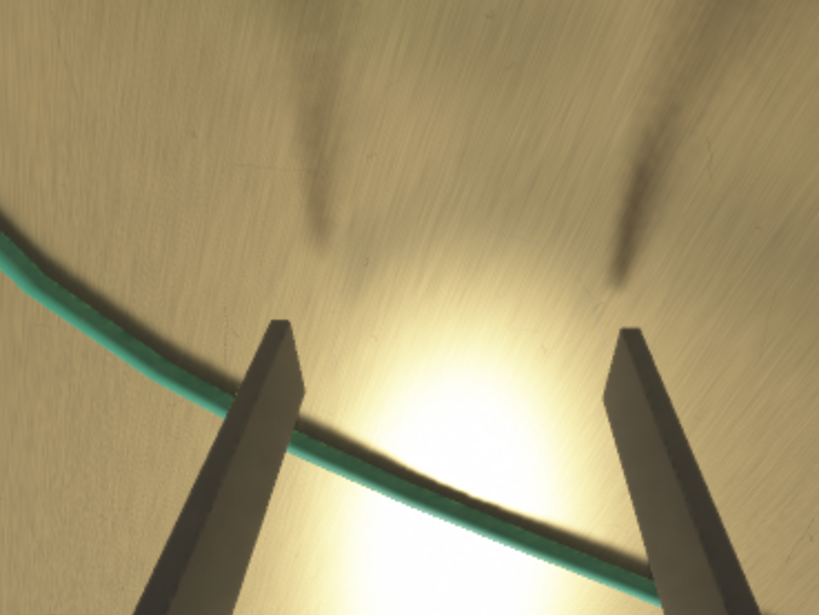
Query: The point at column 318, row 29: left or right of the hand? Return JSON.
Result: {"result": "left"}
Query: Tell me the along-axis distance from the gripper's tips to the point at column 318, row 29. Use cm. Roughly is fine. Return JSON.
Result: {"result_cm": 3}
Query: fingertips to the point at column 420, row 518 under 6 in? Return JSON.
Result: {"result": true}
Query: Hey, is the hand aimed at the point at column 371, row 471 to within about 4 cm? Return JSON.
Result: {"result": false}
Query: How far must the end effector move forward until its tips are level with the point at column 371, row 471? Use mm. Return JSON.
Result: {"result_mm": 7}
